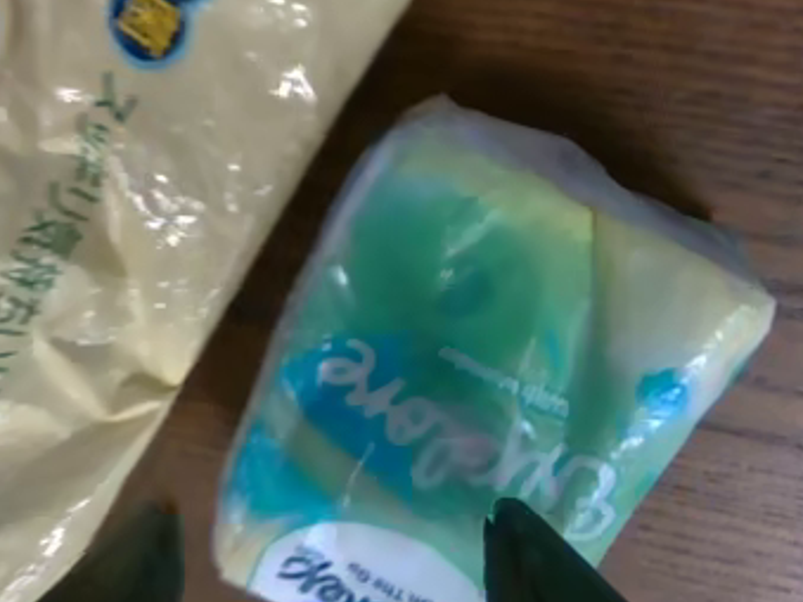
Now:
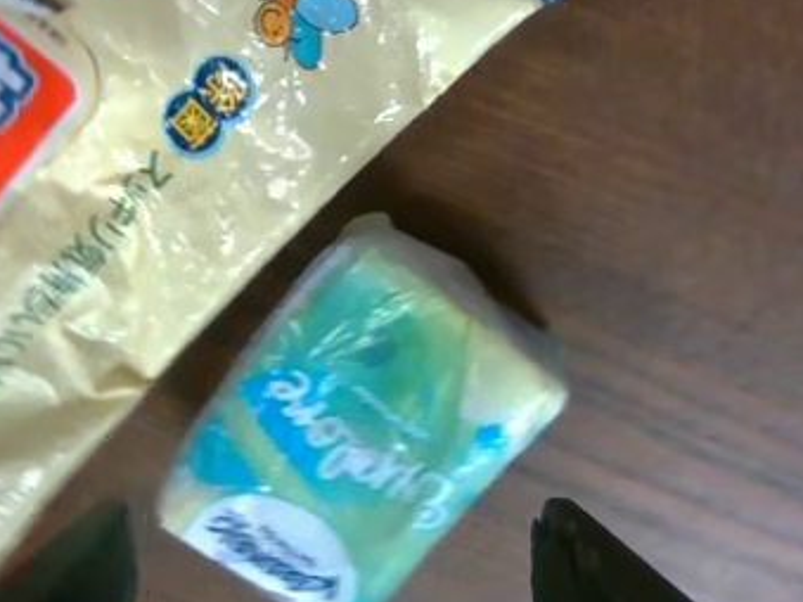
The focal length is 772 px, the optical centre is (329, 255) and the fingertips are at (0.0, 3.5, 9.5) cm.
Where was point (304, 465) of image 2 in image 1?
[391, 472]
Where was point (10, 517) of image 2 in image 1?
[34, 591]
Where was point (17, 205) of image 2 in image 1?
out of view
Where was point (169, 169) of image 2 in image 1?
[131, 92]
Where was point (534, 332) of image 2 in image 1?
[697, 225]
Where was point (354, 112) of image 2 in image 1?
out of view
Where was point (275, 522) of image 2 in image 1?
[367, 556]
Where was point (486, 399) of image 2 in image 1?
[646, 333]
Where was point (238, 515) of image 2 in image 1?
[314, 552]
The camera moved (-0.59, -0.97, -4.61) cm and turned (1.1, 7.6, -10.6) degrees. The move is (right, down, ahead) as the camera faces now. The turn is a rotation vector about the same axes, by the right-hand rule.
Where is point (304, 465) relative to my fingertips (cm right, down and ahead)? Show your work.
In image 1: (391, 472)
Lens distortion: small
Corrected for the turn = (391, 472) rotated by (-1.1, -7.6, 10.6) degrees = (246, 487)
Parallax in x = 246 - 304 = -58 px
Pixels from centre = 246 - 329 = -83 px
Depth = (focal length × move right - pixels from centre × move ahead) / parallax = (772 × (-0.59) - (-83) × (-4.61)) / (-58) = (-455.48 - 382.63) / (-58) = -838.11 / (-58) = 14.5 cm
Right of the camera = (x - centre x) × depth / focal length = (304 - 329) × 14.5 / 772 = -0.5 cm
Down from the camera = (y - centre y) × depth / focal length = (465 - 255) × 14.5 / 772 = 3.9 cm
From the fingertips = (right, down, depth) - fingertips = (-0.5, 3.9, 14.5) - (0.0, 3.5, 9.5) = (-0.5, 0.4, 5.0) cm
Between the fingers? no
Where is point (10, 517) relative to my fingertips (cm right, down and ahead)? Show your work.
In image 1: (34, 591)
Lens distortion: small
Corrected for the turn = (34, 591) rotated by (-1.1, -7.6, 10.6) degrees = (-158, 558)
Parallax in x = -158 - 10 = -168 px
Pixels from centre = -158 - 329 = -487 px
Depth = (focal length × move right - pixels from centre × move ahead) / parallax = (772 × (-0.59) - (-487) × (-4.61)) / (-168) = (-455.48 - 2245.07) / (-168) = -2700.55 / (-168) = 16.1 cm
Right of the camera = (x - centre x) × depth / focal length = (10 - 329) × 16.1 / 772 = -6.7 cm
Down from the camera = (y - centre y) × depth / focal length = (517 - 255) × 16.1 / 772 = 5.5 cm
From the fingertips = (right, down, depth) - fingertips = (-6.7, 5.5, 16.1) - (0.0, 3.5, 9.5) = (-6.7, 2.0, 6.6) cm
Between the fingers? no
